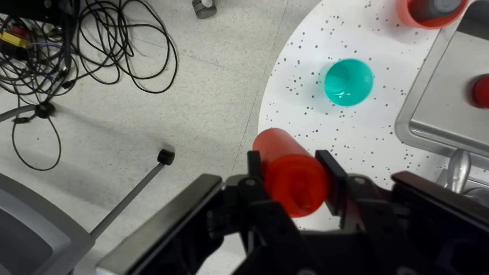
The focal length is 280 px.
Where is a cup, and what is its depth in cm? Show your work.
Location: (348, 82)
Edge pixels: (348, 59), (348, 106)
Apparent size = 106 - 59 = 47 px
Actual size ≈ 4.9 cm
Distance from the camera = focal length · actual size / apparent size = 280 · 4.9 / 47 = 29.2 cm
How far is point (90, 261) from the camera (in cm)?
124.1
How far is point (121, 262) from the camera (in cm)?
8.0
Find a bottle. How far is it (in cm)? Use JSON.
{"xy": [296, 185], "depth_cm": 14.4}
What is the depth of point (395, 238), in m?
0.083
